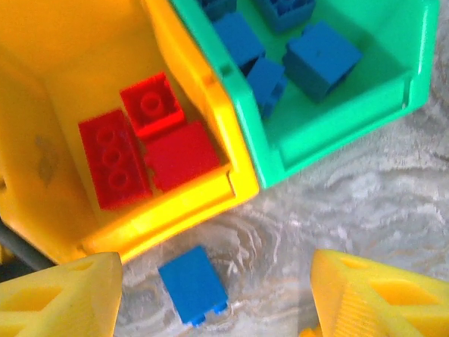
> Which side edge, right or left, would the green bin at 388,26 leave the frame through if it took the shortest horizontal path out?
right
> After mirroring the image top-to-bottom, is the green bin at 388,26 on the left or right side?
right
